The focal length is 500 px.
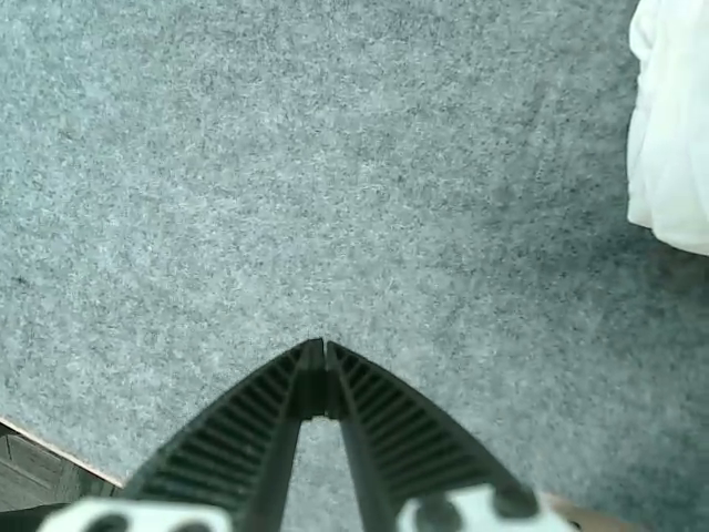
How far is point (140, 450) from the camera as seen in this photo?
0.258m

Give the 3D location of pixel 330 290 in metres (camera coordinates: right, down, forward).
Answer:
(-0.010, 0.011, 0.230)

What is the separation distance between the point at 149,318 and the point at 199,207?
0.062 metres

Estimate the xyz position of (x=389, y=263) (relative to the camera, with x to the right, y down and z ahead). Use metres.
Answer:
(0.017, -0.002, 0.223)

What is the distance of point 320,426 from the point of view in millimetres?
235

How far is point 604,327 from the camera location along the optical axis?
0.204 meters

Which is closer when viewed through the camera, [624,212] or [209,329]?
[624,212]

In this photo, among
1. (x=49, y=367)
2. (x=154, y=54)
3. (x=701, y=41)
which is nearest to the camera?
(x=701, y=41)

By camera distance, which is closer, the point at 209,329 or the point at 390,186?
the point at 390,186

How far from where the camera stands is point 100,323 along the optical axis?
25.9 centimetres

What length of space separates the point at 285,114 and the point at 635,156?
14.7 cm

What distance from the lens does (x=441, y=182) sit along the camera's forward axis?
8.48 inches

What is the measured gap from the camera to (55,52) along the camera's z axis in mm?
256

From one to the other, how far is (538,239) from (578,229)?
0.62 inches

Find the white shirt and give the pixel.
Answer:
[670, 133]

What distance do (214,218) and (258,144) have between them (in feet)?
0.136

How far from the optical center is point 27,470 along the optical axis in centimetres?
102.8

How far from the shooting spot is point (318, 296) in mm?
231
